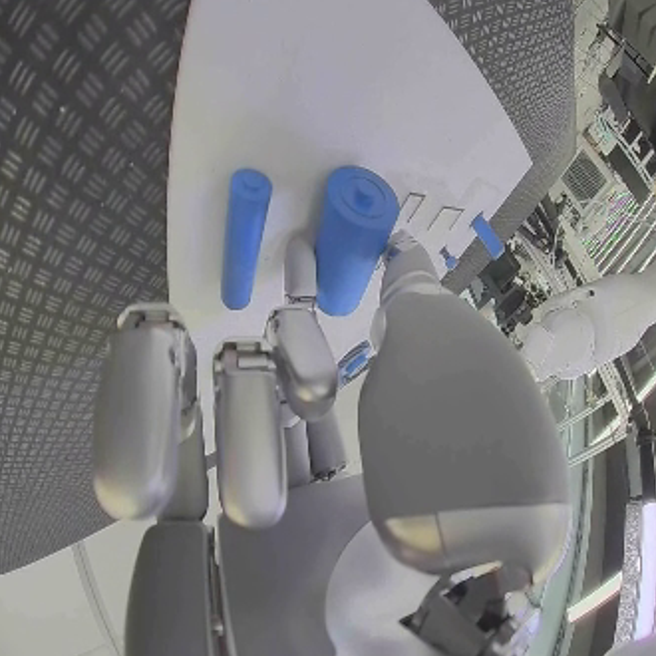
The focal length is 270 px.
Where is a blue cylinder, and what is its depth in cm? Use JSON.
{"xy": [249, 191], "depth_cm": 7.6}
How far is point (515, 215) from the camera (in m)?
0.47
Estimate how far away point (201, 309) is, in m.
0.12
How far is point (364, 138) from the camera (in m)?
0.10
